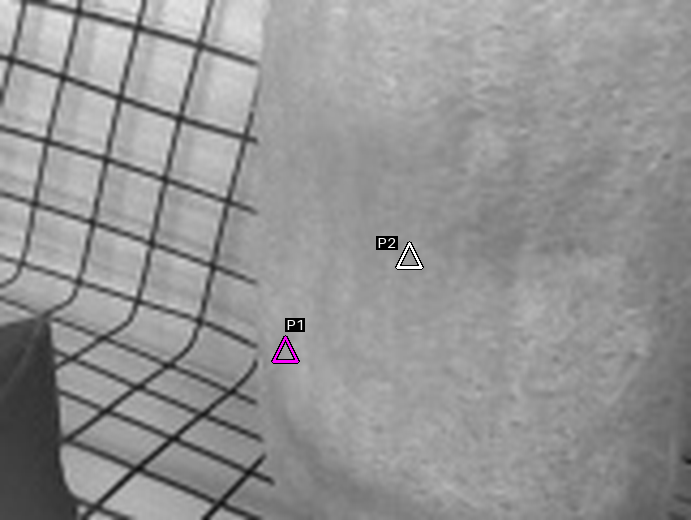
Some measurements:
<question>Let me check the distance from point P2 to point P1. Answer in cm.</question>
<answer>2.4</answer>
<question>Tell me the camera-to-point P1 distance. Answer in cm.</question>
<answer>12.3</answer>
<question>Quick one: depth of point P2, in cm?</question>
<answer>11.0</answer>
